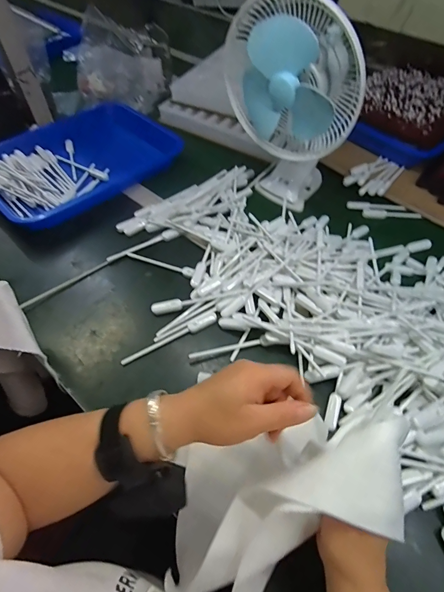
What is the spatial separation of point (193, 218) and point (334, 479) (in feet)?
1.494

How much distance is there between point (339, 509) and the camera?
0.257 metres

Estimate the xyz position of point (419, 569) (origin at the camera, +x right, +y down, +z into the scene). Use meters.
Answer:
(0.196, 0.271, 0.331)

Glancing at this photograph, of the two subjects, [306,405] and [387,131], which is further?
[387,131]

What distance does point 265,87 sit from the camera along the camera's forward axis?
49.9cm

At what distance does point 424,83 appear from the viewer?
79.4 centimetres

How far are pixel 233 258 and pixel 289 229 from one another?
0.115 metres

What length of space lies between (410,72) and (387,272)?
618mm

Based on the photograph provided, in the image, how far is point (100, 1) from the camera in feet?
5.481

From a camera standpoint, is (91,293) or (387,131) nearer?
(91,293)

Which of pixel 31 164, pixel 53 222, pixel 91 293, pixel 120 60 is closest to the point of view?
pixel 91 293

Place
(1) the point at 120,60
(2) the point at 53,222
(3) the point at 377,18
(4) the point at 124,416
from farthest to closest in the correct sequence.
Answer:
(3) the point at 377,18 > (1) the point at 120,60 > (2) the point at 53,222 > (4) the point at 124,416

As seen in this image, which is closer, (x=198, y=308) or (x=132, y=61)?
(x=198, y=308)

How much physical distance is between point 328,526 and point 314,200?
561 millimetres

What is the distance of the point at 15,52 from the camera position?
0.681 m

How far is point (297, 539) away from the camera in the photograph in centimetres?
30.2

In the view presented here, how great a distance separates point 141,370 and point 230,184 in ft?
1.287

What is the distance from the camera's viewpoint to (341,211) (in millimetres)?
658

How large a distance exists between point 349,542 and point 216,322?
0.973 feet

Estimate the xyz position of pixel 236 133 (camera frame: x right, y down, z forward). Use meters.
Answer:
(0.031, -0.357, 0.752)

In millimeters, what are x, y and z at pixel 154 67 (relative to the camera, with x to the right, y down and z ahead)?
(-174, -590, 892)

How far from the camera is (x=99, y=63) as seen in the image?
31.41 inches

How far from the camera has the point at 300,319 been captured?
17.95 inches
